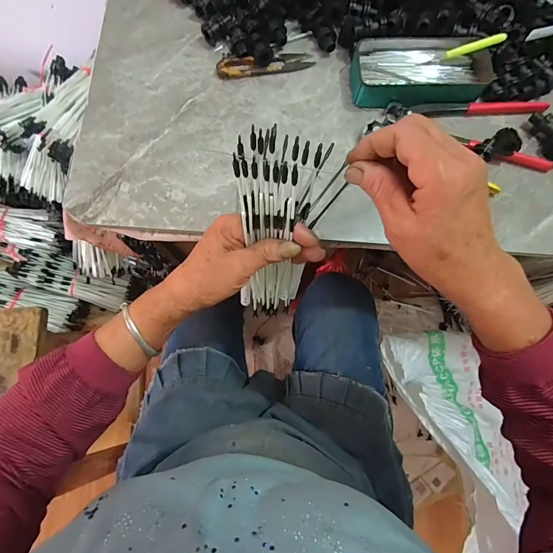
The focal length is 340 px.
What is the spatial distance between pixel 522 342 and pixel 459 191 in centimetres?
11.0

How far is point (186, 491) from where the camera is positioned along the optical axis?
262 mm

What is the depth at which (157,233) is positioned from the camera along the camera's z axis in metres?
0.380

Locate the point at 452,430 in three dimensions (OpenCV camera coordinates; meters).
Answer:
(0.321, 0.281, 0.620)

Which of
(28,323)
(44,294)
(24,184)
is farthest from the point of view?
(44,294)

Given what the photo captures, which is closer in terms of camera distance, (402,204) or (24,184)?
(402,204)

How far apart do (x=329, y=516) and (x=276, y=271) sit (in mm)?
261

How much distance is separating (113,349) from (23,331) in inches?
17.74

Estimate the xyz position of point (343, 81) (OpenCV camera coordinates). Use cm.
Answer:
(8.4, -24.2, 42.1)

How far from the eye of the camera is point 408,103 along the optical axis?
398mm

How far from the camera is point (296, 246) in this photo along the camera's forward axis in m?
0.304

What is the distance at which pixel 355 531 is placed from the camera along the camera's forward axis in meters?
0.226

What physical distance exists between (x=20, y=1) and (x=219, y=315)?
1.620m

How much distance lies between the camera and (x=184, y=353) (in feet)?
1.760

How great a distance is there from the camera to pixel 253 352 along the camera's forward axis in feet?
3.567

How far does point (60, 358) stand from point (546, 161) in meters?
0.550

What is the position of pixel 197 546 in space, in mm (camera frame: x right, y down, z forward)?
(-49, 166, 209)

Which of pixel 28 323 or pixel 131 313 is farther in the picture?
pixel 28 323

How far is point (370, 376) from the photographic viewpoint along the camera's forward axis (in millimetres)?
501

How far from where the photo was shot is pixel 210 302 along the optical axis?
0.996 ft

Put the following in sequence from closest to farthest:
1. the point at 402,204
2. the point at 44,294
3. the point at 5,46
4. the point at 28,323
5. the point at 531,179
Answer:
1. the point at 402,204
2. the point at 531,179
3. the point at 28,323
4. the point at 44,294
5. the point at 5,46

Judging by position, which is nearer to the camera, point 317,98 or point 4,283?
point 317,98
